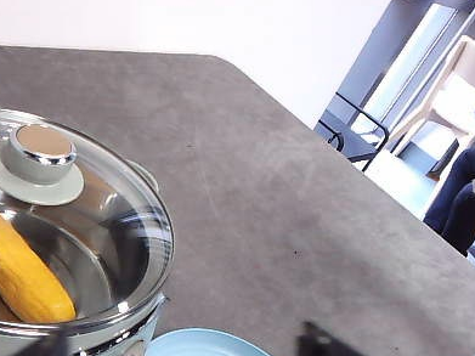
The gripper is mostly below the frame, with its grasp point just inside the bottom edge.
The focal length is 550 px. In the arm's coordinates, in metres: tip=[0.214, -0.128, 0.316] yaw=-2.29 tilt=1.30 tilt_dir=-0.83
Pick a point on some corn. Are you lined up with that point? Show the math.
Corn: at (23, 281)
Where the gripper would land if it went straight down: below the image
Offset right in the image ≈ -0.049 m
Offset up in the image ≈ 0.228 m
Image right, in the arm's axes = (cos(yaw), sin(yaw)) = (cos(-2.29), sin(-2.29)) = (-0.659, -0.752)
Image up, in the arm's axes = (-sin(yaw), cos(yaw)) = (0.752, -0.659)
Move = offset right * image right + offset up * image up = -0.049 * (-0.659, -0.752) + 0.228 * (0.752, -0.659) = (0.204, -0.113) m
New position = tip + move = (0.214, -0.128) + (0.204, -0.113) = (0.418, -0.241) m
Distance to move = sqrt(0.204^2 + (-0.113)^2) = 0.233 m
Lined up (within 0.02 m)? 0.233 >= 0.02, so no
